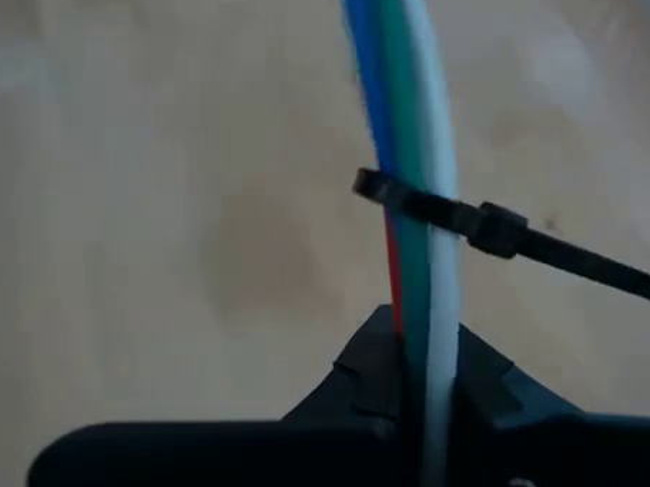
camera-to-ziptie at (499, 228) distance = 3.1 in
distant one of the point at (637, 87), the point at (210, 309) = the point at (637, 87)
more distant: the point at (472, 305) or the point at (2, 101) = the point at (2, 101)
